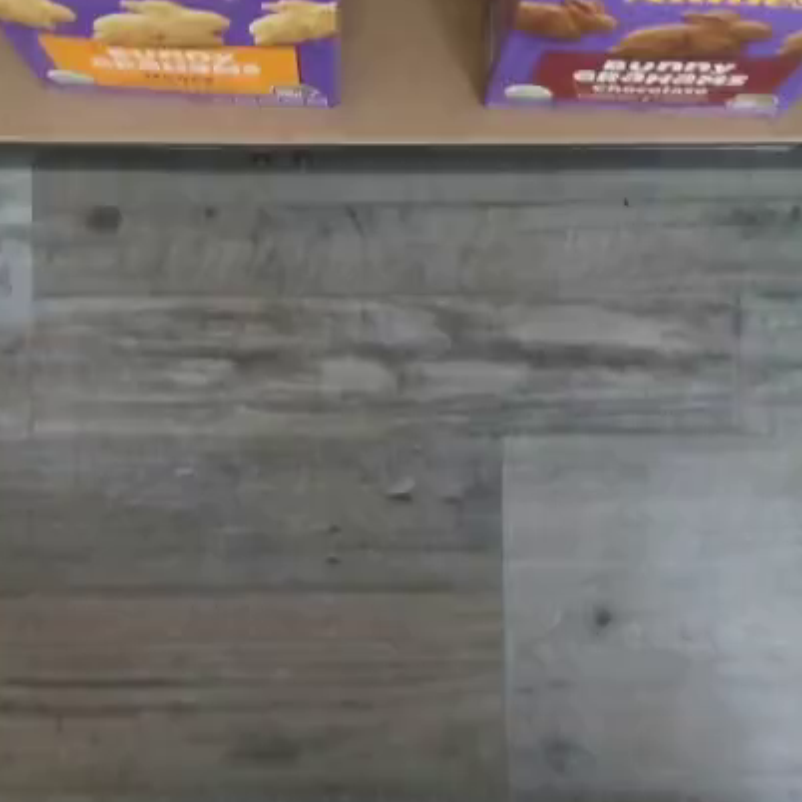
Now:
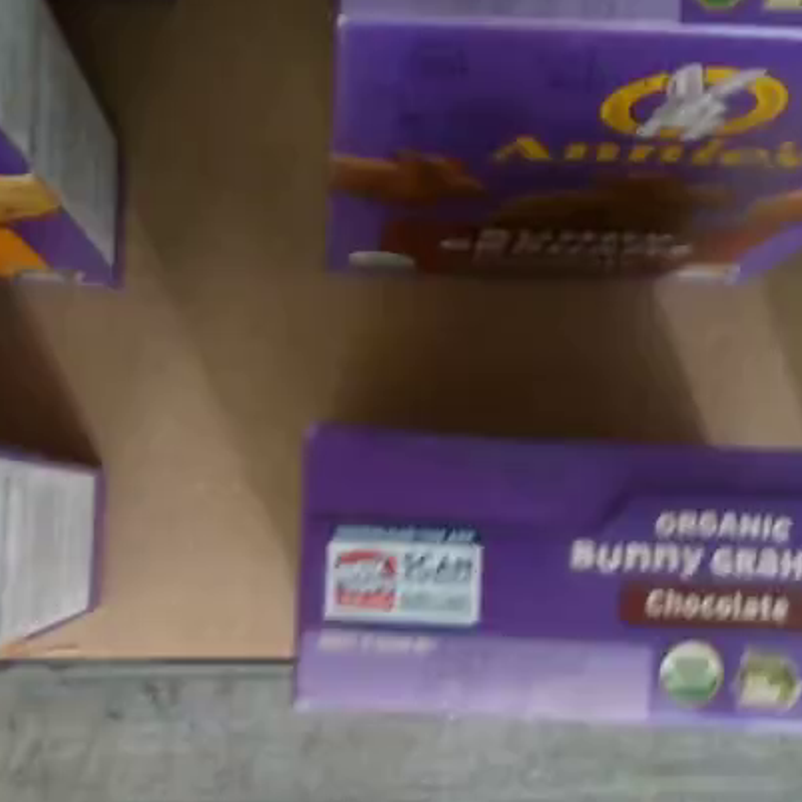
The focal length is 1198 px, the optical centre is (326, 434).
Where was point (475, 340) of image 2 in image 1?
out of view
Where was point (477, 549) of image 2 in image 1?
out of view
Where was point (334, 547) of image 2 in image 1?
out of view
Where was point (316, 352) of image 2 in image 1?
out of view
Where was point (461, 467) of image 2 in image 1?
out of view
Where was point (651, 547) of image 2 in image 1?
out of view
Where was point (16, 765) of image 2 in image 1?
[258, 266]
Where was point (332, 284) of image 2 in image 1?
out of view
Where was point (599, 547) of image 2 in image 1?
out of view
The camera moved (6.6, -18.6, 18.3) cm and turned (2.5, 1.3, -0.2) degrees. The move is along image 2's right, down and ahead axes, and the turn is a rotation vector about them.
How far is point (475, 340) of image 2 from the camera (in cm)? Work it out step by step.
Same point in image 1: out of view, so can't triangulate
Estimated depth ≈ 40.1 cm
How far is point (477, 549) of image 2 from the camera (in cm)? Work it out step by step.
Same point in image 1: out of view, so can't triangulate
Estimated depth ≈ 19.4 cm
